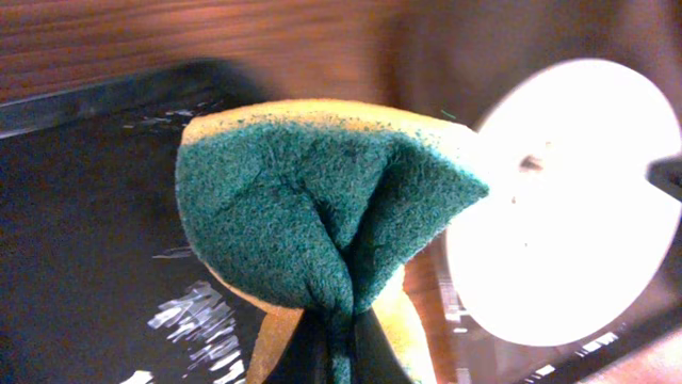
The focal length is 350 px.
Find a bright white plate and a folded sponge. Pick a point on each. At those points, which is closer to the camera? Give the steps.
Bright white plate: pixel (577, 203), depth ~ 24.9 cm
Folded sponge: pixel (320, 214), depth ~ 8.6 cm
Compare the depths: 8.6 < 24.9
Closer: folded sponge
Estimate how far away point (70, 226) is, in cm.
16.5
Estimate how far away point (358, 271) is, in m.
0.08
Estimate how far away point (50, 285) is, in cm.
16.8
